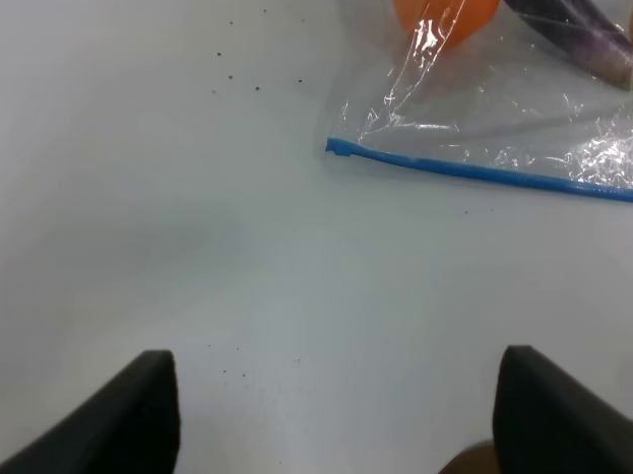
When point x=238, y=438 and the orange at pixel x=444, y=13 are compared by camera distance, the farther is the orange at pixel x=444, y=13.
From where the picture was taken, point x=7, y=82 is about 44.1 cm away.
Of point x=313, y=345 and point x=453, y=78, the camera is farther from point x=453, y=78.
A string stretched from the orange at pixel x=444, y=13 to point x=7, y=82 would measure 31.1 cm.
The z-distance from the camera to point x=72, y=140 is 42.9 cm.
